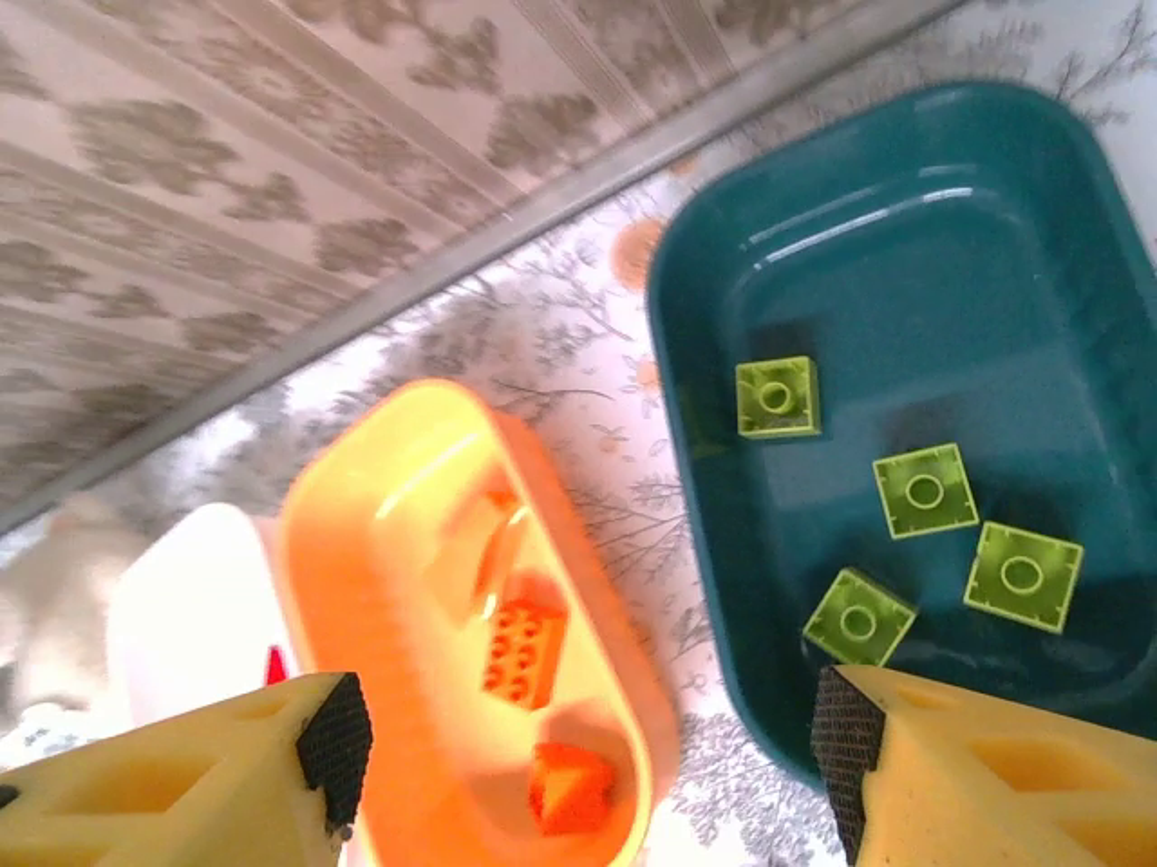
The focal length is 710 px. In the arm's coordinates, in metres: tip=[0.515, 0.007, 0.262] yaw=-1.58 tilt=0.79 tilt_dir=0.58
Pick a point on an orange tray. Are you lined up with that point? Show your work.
Orange tray: at (624, 651)
Going straight down, the gripper lands at: (861, 609)
Offset right in the picture ≈ -0.100 m
Offset up in the picture ≈ -0.017 m
Picture right, in the arm's axes = (cos(yaw), sin(yaw)) = (cos(-1.58), sin(-1.58)) = (-0.009, -1.000)
Picture up, in the arm's axes = (-sin(yaw), cos(yaw)) = (1.000, -0.009)
Move = offset right × picture right + offset up × picture up = -0.100 × (-0.009, -1.000) + (-0.017) × (1.000, -0.009) = (-0.016, 0.100) m
Goal = tip + move = (0.515, 0.007) + (-0.016, 0.100) = (0.499, 0.107) m
Length of the move = √((-0.016)² + 0.100²) = 0.101 m
Lined up (within 0.02 m)? 0.101 ≥ 0.02, so no
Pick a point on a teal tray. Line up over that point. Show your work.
Teal tray: at (714, 542)
Going straight down, the gripper lands at: (861, 609)
Offset right in the picture ≈ -0.047 m
Offset up in the picture ≈ 0.028 m
Picture right, in the arm's axes = (cos(yaw), sin(yaw)) = (cos(-1.58), sin(-1.58)) = (-0.009, -1.000)
Picture up, in the arm's axes = (-sin(yaw), cos(yaw)) = (1.000, -0.009)
Move = offset right × picture right + offset up × picture up = -0.047 × (-0.009, -1.000) + 0.028 × (1.000, -0.009) = (0.028, 0.047) m
Goal = tip + move = (0.515, 0.007) + (0.028, 0.047) = (0.543, 0.054) m
Length of the move = √(0.028² + 0.047²) = 0.055 m
Lined up before moving (within 0.02 m)? 0.055 ≥ 0.02, so no
